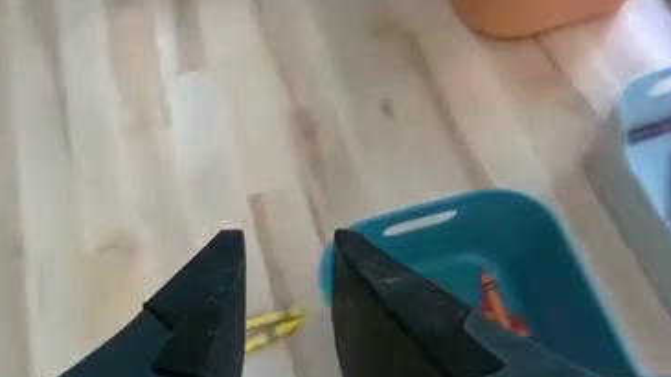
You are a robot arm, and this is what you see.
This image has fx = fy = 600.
**Question:** Of the surface at <513, 221> and the surface at <188, 309>, which sits deeper in the scene?
**Answer:** The surface at <513, 221>

**Question:** please estimate depth for the surface at <276, 276>
**Answer:** About 0.434m

**Question:** Range to the surface at <30, 144>?
**Answer:** About 0.473m

**Question:** The surface at <517, 76> closer than 0.3m to the lens?
**Answer:** No

**Question:** What's the camera depth reading for the surface at <43, 149>?
**Answer:** About 0.471m

**Question:** What distance is the surface at <432, 68> from the camera at?
**Answer:** About 0.510m

